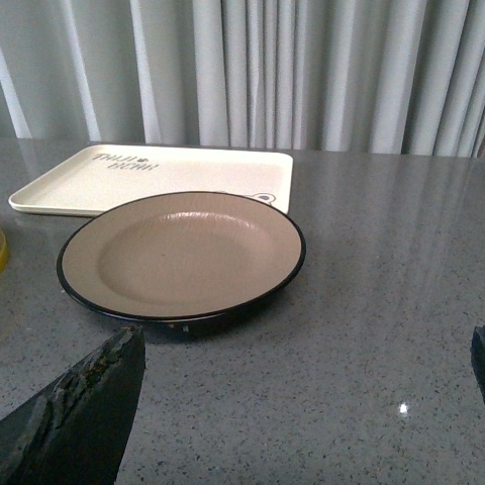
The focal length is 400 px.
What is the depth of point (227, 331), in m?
0.344
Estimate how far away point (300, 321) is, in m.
0.357
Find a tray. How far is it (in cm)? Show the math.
Position in the image: (103, 177)
Opposite edges: (34, 180), (290, 180)
Span in pixels = 290 − 34 = 256 px
Physical span ≈ 38.7 cm
Depth = focal length × physical span / span in pixels = 400 × 38.7 / 256 = 60.5 cm
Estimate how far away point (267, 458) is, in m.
0.247
